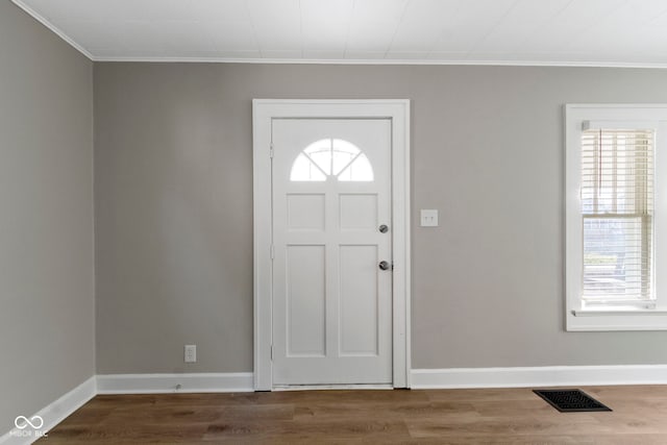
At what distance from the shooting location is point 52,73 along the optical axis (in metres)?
2.57

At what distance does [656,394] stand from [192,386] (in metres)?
3.24

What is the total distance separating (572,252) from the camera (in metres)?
3.14

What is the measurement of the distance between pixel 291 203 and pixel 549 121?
1990 mm

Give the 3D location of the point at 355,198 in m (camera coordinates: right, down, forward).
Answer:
(0.16, -0.17, 3.12)

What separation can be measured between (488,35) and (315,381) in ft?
8.56

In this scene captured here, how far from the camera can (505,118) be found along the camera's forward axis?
3.13 metres

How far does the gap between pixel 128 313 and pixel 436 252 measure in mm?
2240

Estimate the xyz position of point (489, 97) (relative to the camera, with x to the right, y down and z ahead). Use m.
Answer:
(1.14, -0.92, 3.13)

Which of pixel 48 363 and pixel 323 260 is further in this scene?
pixel 323 260

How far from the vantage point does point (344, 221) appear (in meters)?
3.11

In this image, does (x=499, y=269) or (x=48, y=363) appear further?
(x=499, y=269)

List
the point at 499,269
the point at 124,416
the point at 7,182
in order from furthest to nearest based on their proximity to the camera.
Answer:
1. the point at 499,269
2. the point at 124,416
3. the point at 7,182

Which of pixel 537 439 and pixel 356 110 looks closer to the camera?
pixel 537 439

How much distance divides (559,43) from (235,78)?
86.7 inches

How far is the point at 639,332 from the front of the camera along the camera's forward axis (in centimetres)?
318

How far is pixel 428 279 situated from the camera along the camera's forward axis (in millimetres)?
3131

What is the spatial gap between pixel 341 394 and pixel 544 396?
4.57 ft

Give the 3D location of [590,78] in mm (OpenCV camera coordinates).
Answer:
(1895, -1061, 3158)

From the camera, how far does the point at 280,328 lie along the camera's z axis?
3088mm

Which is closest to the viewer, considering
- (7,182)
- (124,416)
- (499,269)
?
(7,182)

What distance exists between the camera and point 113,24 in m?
2.52

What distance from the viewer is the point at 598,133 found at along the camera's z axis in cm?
314
